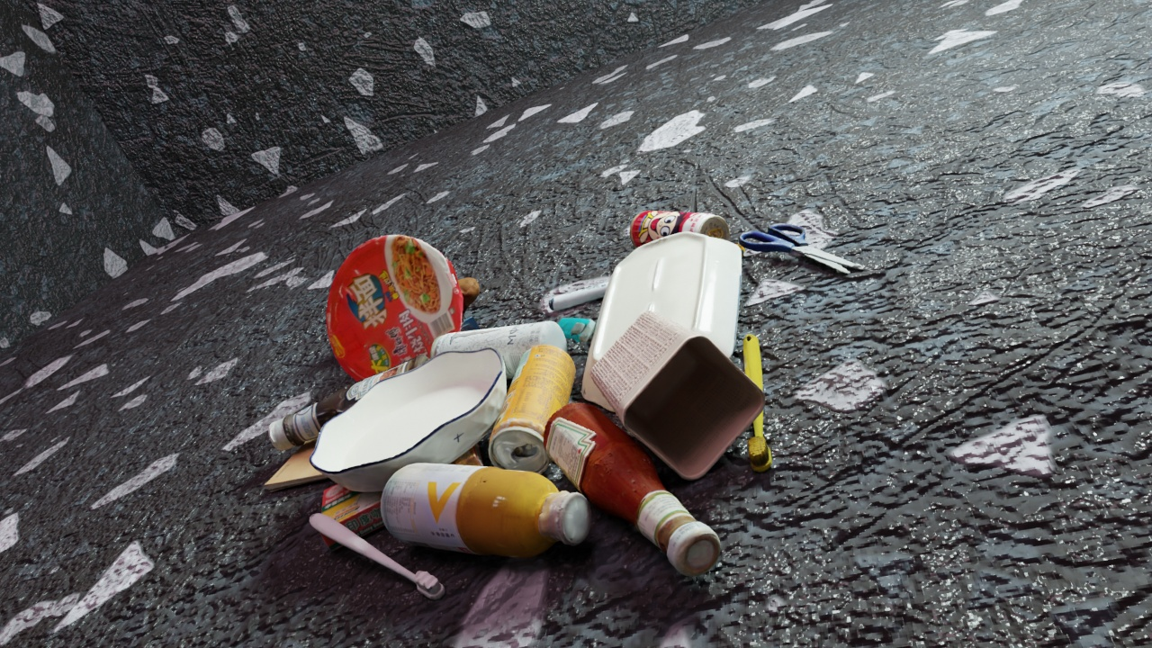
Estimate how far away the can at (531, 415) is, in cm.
76.9
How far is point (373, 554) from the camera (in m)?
0.675
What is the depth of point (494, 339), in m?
0.870
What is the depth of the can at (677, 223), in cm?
101.5
